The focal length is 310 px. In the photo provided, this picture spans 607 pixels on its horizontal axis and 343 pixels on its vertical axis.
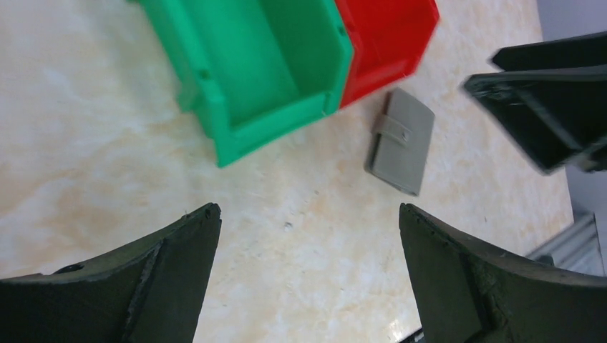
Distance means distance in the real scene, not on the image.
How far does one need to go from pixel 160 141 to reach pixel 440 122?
1.104ft

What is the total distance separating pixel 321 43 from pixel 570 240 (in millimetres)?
630

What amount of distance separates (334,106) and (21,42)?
224 millimetres

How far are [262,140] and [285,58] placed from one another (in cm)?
9.5

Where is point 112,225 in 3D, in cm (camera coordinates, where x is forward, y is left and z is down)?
(21.6, 13.8, 3.8)

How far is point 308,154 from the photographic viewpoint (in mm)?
301

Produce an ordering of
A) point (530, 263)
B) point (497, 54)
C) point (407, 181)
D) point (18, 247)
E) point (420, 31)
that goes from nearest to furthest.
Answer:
point (530, 263), point (18, 247), point (497, 54), point (420, 31), point (407, 181)

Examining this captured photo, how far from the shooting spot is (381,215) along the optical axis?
34.4cm

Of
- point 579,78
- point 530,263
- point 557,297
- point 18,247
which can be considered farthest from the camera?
point 18,247

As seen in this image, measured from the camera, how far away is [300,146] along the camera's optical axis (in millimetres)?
297

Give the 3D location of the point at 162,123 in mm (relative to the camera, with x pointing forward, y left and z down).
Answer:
(237, 113, -37)

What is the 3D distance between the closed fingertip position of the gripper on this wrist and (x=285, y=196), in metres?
0.138

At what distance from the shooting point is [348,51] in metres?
0.234

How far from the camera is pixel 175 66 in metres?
0.241

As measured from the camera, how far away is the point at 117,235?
21.7cm

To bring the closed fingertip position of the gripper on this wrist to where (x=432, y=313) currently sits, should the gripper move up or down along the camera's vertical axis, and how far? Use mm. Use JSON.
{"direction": "down", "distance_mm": 31}

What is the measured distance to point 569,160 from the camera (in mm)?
184

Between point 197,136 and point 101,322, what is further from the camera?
point 197,136

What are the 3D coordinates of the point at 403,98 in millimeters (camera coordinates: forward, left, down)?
(346, -106, -82)

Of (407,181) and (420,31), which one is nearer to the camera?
(420,31)

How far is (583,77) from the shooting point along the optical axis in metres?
0.166

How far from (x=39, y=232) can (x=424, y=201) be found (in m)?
0.364

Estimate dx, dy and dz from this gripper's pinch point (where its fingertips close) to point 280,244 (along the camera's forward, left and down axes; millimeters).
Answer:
(131, 25, 47)

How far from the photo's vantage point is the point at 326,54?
0.246 meters

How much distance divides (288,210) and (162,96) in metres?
0.142

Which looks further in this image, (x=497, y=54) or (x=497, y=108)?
(x=497, y=54)

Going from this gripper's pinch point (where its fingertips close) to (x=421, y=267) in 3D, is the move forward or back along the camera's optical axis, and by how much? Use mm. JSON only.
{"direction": "back", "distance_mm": 29}
